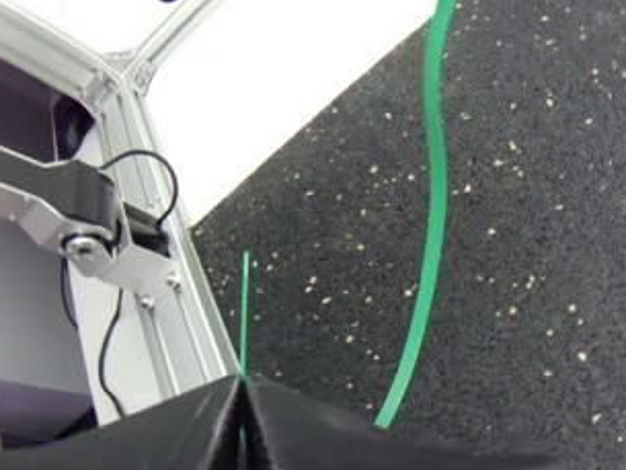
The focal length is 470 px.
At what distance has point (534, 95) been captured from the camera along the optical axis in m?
0.335

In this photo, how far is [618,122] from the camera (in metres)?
0.290

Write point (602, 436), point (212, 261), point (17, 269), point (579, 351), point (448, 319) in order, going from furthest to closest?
1. point (17, 269)
2. point (212, 261)
3. point (448, 319)
4. point (579, 351)
5. point (602, 436)

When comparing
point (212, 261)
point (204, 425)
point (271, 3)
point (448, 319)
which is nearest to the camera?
point (204, 425)

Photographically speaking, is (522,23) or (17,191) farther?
(522,23)

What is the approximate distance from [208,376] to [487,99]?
0.334m

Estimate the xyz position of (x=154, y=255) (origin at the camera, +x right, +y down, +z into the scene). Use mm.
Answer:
(-151, 19, 428)

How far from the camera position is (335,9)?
0.506m

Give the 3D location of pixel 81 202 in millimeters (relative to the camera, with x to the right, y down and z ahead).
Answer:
(-192, -30, 355)

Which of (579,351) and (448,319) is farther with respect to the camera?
(448,319)

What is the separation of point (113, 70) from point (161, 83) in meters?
0.082

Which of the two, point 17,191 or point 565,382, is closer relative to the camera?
point 565,382

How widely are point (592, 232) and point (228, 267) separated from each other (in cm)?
32.1

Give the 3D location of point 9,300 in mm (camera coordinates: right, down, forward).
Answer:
(-1042, 219, 1354)

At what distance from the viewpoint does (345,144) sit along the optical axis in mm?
418

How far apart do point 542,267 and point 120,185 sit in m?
0.490

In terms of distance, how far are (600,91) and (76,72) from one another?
68.1cm

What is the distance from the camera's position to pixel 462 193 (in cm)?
34.4

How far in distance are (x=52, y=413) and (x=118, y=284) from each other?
1.294m

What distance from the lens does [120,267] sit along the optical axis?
0.415 m

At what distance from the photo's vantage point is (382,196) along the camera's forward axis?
1.249 feet

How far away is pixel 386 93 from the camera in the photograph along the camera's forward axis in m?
0.413

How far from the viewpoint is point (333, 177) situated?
0.413 m
